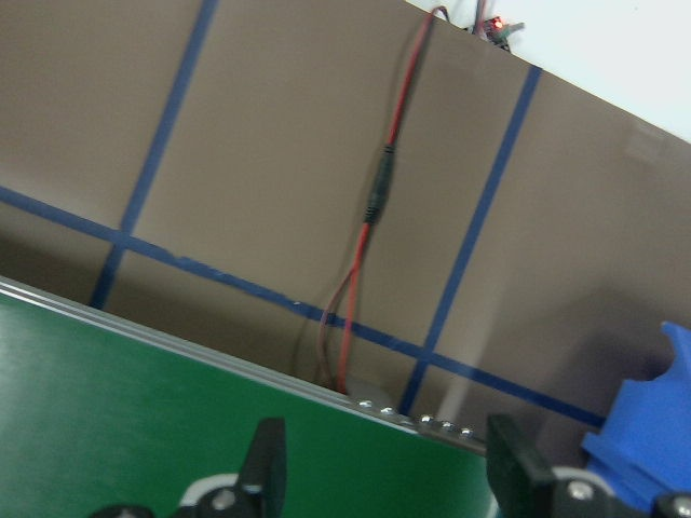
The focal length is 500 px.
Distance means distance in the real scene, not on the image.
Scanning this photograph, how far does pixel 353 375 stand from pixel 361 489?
0.290ft

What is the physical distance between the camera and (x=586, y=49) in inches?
17.89

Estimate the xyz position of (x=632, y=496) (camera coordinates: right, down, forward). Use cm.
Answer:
(19.9, 16.7, 34.9)

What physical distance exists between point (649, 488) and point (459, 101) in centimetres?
29.9

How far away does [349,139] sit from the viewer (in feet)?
1.213

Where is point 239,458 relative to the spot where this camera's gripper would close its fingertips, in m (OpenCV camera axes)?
(-0.077, 0.062, 0.142)

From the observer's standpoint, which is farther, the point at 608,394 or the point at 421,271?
the point at 608,394

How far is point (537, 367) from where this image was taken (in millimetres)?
399

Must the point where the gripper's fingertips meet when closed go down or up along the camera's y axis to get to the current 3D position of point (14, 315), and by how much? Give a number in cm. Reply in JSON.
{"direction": "up", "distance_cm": 2.6}

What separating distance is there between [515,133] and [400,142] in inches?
3.57

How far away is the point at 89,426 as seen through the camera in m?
0.290

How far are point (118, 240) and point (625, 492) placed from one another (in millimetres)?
402

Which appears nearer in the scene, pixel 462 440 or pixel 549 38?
pixel 462 440

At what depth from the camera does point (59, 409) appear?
288 mm

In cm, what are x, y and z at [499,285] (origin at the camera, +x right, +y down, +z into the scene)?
(11.8, 2.1, 39.1)

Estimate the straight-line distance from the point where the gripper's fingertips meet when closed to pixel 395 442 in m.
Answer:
0.165

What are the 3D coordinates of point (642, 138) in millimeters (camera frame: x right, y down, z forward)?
(234, -96, 397)

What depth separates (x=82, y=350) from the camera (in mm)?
288

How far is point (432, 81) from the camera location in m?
0.374

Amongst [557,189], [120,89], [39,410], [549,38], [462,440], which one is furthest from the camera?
[549,38]

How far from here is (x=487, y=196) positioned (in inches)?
15.18

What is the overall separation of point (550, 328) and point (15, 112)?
421 millimetres

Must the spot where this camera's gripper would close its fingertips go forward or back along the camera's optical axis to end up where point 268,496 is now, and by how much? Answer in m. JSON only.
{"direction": "back", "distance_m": 0.036}

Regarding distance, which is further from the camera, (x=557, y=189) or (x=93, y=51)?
(x=557, y=189)

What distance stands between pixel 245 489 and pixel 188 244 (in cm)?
27.0

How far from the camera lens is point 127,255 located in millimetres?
355

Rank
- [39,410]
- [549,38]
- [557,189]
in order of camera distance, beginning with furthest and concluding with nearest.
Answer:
1. [549,38]
2. [557,189]
3. [39,410]
